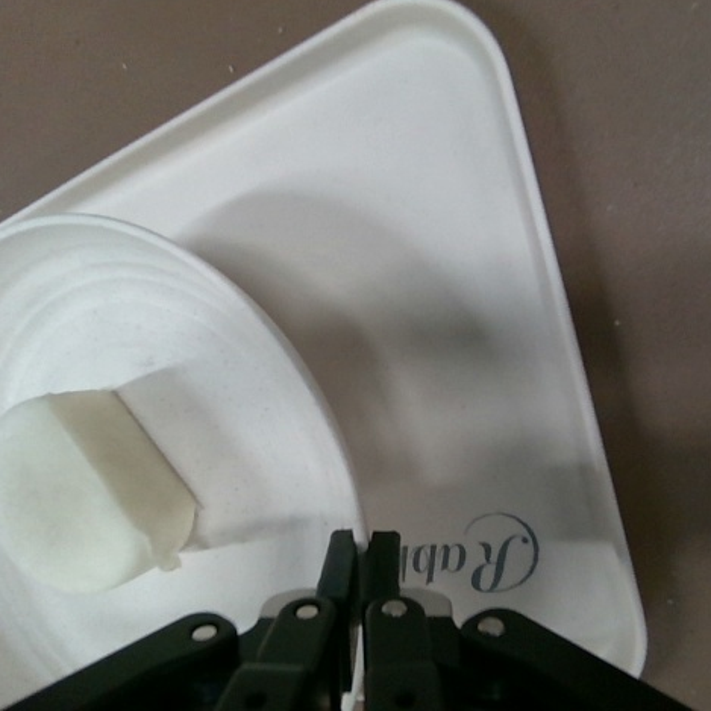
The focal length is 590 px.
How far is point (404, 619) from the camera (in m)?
0.114
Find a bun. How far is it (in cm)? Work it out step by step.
Location: (81, 491)
Edge pixels: (13, 407), (137, 574)
Size in pixels = √((137 − 13)² + (574 − 407)²) = 208 px
Real size ≈ 6.5 cm
Distance = focal length × real size ÷ size in pixels = 590 × 6.5 ÷ 208 = 18.4 cm
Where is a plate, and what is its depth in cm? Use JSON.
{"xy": [159, 317], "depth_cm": 19.3}
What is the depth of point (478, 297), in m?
0.180
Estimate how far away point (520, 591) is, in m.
0.190
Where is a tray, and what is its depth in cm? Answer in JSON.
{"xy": [414, 211], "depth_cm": 18.4}
